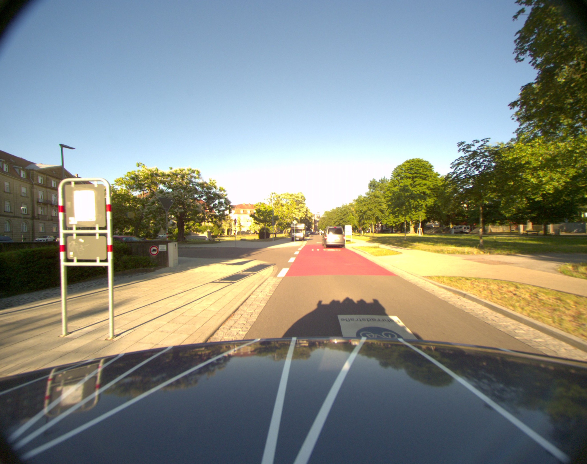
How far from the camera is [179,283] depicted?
6.52m

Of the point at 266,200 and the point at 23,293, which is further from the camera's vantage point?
the point at 266,200

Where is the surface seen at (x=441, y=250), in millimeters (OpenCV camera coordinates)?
(9302, 1055, 13085)

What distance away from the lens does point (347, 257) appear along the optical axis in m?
12.4

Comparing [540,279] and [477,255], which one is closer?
[540,279]

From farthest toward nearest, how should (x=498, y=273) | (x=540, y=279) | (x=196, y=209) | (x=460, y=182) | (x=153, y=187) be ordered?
1. (x=153, y=187)
2. (x=196, y=209)
3. (x=460, y=182)
4. (x=498, y=273)
5. (x=540, y=279)

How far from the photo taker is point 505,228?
5095 cm

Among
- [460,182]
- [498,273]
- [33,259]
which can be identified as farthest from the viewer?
[460,182]

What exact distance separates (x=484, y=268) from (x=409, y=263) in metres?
2.57

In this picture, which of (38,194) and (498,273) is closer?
(498,273)

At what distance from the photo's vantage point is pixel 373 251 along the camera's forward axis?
14842 mm

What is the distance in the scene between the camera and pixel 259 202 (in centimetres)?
4456

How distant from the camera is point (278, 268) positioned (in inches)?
355

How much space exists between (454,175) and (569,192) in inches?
871

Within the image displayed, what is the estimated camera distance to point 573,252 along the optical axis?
1074cm

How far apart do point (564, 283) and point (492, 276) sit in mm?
1403

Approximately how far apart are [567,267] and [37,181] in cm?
8516

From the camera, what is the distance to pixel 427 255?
38.7 ft

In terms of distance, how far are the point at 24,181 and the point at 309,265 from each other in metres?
73.4

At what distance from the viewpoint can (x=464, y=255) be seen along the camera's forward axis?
428 inches

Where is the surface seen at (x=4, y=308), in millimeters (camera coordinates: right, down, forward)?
(-6365, 1634, 4518)

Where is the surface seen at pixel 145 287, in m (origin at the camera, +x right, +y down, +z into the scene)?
(-4.40, 1.57, 6.09)

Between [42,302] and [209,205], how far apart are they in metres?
24.2
